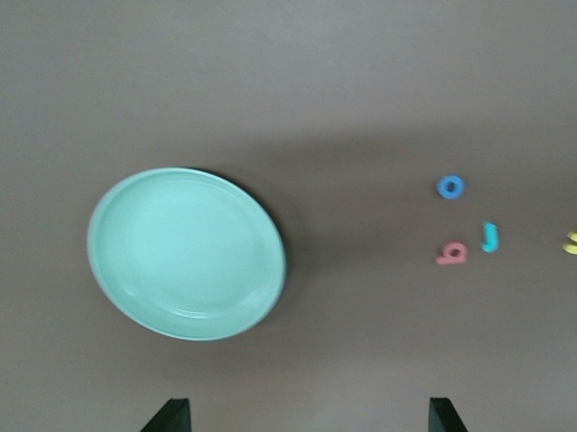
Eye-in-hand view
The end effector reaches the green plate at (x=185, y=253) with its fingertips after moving 15.4 cm to the left, 3.9 cm up and 27.9 cm forward.
